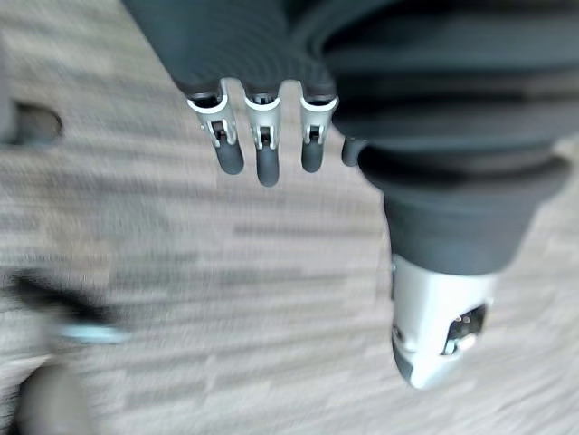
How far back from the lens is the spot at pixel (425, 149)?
Approx. 63 millimetres

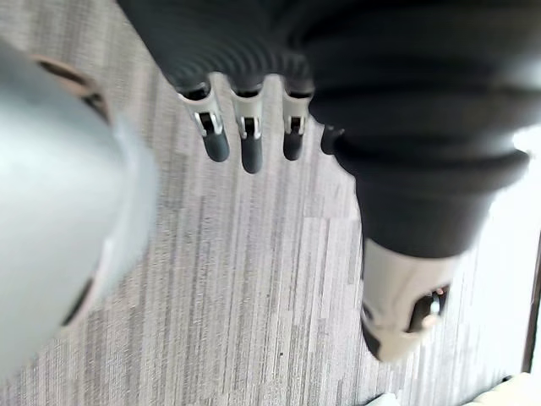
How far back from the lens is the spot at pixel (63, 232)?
Approx. 90 millimetres

